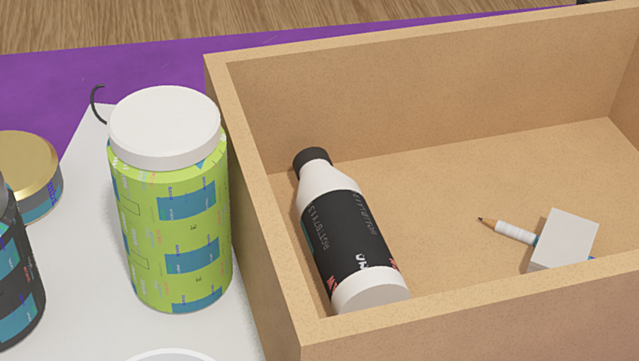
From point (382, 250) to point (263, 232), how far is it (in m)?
0.116

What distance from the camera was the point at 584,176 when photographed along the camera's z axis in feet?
2.177

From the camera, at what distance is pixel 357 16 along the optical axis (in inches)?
82.77

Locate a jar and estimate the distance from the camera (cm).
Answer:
(172,196), 46.3 cm

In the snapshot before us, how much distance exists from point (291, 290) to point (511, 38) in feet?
1.048

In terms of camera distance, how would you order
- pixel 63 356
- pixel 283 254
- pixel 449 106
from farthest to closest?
pixel 449 106, pixel 63 356, pixel 283 254

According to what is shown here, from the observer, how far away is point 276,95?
23.42 inches

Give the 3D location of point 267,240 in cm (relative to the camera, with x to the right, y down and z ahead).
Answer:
(-2.9, 3.3, 43.8)

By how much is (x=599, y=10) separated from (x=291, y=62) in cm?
25.8

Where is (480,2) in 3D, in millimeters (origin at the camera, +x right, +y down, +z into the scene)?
(447, -495, 2184)

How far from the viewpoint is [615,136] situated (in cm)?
70.4

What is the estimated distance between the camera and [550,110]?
2.283 feet

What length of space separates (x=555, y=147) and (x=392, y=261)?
241 mm

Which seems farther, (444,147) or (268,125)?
(444,147)

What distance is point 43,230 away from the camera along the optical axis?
0.597 metres

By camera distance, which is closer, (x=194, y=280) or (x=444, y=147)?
(x=194, y=280)

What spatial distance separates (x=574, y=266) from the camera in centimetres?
43.4

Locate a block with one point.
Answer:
[563,241]

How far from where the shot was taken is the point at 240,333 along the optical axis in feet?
1.760
